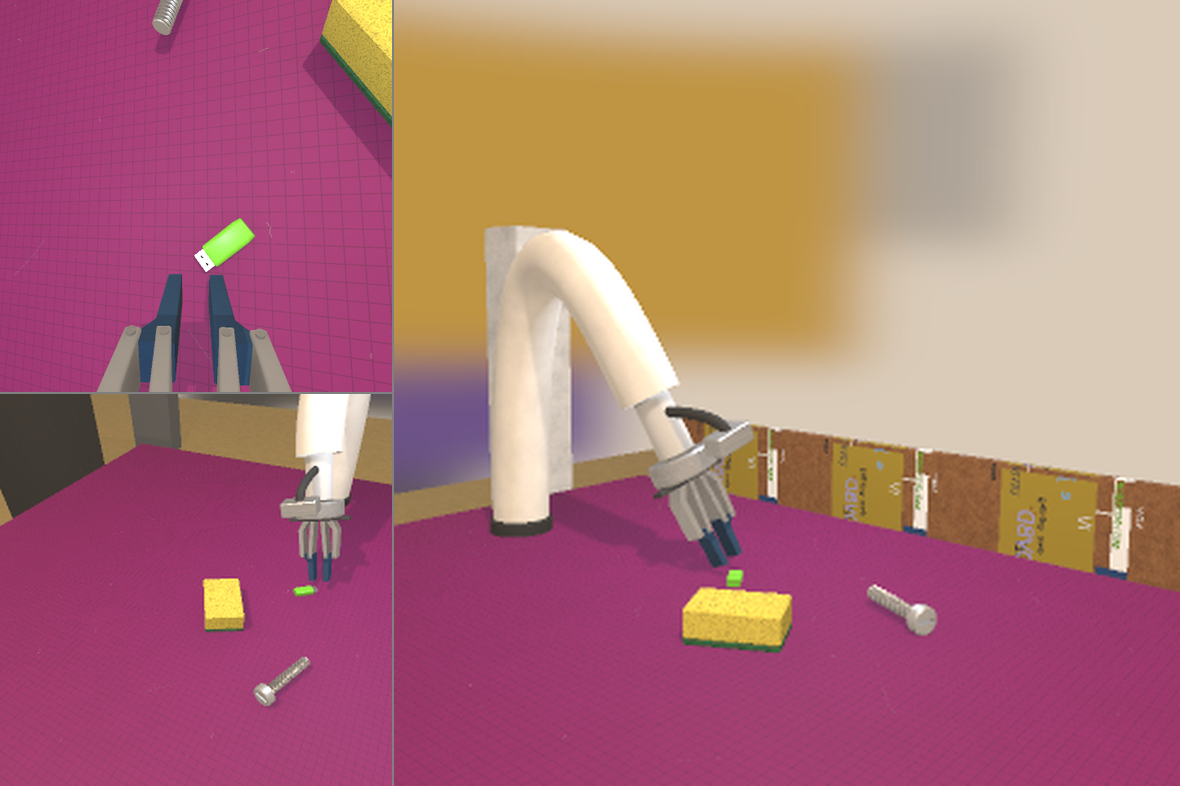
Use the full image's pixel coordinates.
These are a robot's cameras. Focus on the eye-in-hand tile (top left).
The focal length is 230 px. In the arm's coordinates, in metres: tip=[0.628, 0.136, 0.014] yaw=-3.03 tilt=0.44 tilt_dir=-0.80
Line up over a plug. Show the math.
Plug: at (225, 244)
Going straight down, the gripper lands at: (202, 282)
Gap right in the picture ≈ 0.018 m
Gap up in the picture ≈ 0.030 m
Picture right, in the arm's axes = (cos(yaw), sin(yaw)) = (cos(-3.03), sin(-3.03)) = (-0.994, -0.111)
Picture up, in the arm's axes = (-sin(yaw), cos(yaw)) = (0.111, -0.994)
Move = gap right × picture right + gap up × picture up = 0.018 × (-0.994, -0.111) + 0.030 × (0.111, -0.994) = (-0.015, -0.032) m
New position = tip + move = (0.628, 0.136) + (-0.015, -0.032) = (0.613, 0.104) m
Length of the move = √((-0.015)² + (-0.032)²) = 0.035 m
Already lined up (within 0.02 m)? 0.035 ≥ 0.02, so no
